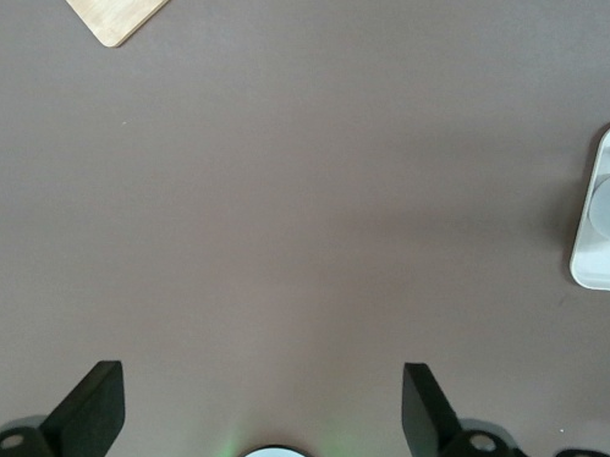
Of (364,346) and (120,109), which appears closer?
(120,109)

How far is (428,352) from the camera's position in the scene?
2.235 ft

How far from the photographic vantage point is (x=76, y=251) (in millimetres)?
647

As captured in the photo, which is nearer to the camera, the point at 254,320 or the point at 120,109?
the point at 120,109

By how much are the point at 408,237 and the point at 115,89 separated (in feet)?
1.381

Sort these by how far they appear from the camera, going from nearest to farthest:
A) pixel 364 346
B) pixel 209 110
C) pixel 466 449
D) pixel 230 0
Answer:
1. pixel 466 449
2. pixel 230 0
3. pixel 209 110
4. pixel 364 346

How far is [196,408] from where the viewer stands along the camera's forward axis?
2.366 feet

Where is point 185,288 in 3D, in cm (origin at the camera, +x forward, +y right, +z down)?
(66.1, -16.7, 8.4)

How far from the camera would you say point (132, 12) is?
543 millimetres

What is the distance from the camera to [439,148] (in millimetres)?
593

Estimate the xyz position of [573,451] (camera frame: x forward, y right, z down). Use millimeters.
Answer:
(104, 58, 48)

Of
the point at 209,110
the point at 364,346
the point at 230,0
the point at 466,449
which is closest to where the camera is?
the point at 466,449

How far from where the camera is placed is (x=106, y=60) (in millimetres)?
569

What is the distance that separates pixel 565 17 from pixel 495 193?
0.218m

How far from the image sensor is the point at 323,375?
69.7cm

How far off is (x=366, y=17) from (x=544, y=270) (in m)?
0.402

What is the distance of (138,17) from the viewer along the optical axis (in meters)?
0.545

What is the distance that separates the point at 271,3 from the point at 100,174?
1.012 ft

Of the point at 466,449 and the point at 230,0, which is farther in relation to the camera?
the point at 230,0

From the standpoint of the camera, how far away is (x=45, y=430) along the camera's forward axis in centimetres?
11.6

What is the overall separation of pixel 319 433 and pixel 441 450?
66.5 centimetres

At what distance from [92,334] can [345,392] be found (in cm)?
38.0

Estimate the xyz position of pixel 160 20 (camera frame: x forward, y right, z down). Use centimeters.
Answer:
(55.4, -17.4, -25.1)
